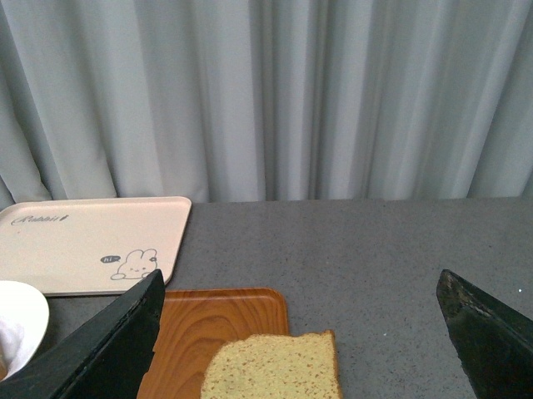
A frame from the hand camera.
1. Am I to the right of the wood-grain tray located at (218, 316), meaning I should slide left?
Yes
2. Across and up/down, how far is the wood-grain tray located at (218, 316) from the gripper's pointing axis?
Left: 7.4 cm; down: 28.6 cm
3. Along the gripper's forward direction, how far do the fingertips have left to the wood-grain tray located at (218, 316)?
23.5 cm
